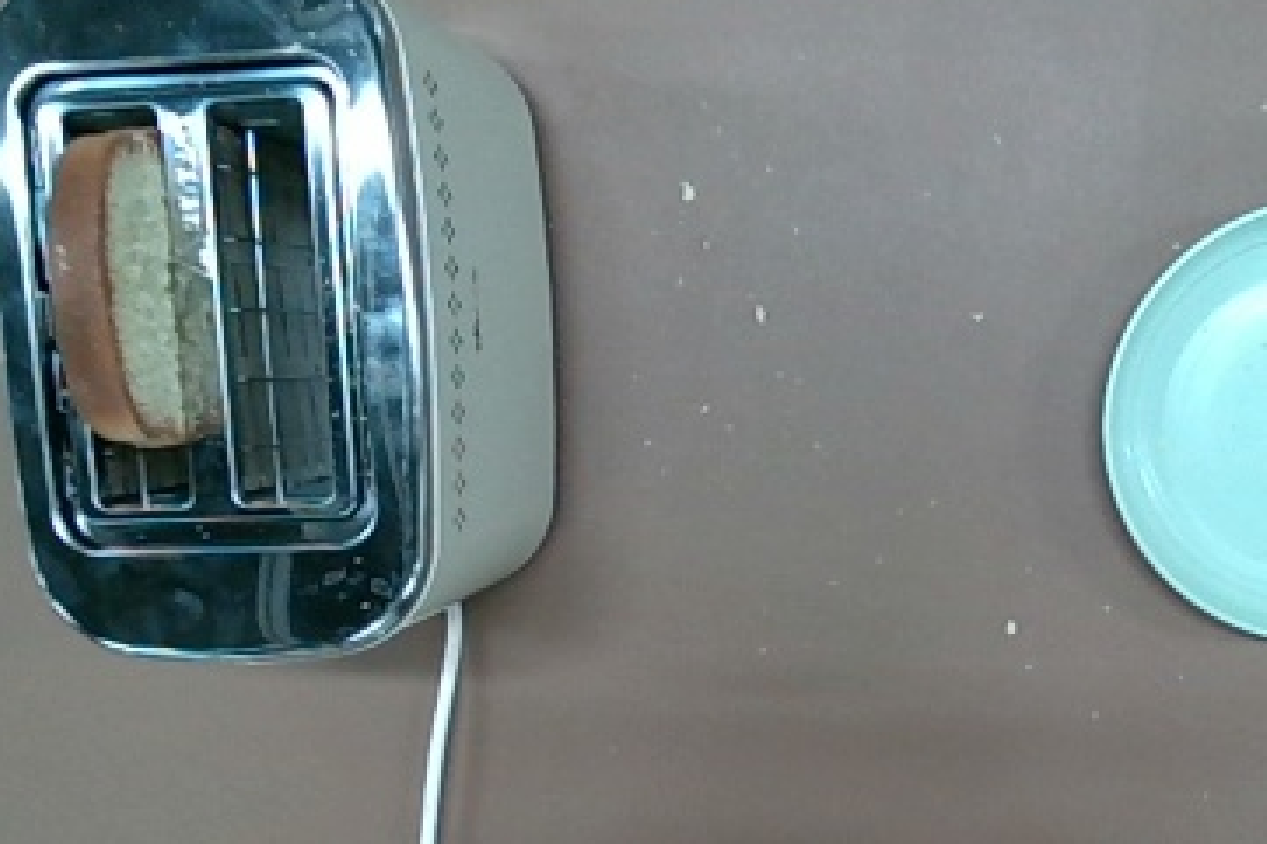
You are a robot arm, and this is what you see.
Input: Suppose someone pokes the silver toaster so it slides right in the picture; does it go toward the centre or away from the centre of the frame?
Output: toward the centre
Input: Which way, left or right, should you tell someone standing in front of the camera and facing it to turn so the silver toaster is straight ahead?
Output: right
